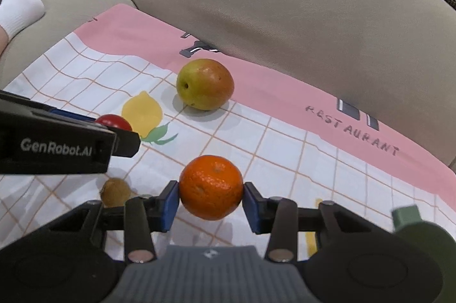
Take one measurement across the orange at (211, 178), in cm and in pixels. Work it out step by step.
Physical span ≈ 3.7 cm
Edges: (211, 155), (211, 220)
Span in the image = 220 − 155 = 65 px
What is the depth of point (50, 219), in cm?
17.1
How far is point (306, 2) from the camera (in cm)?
32.9
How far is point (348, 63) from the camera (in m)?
0.339
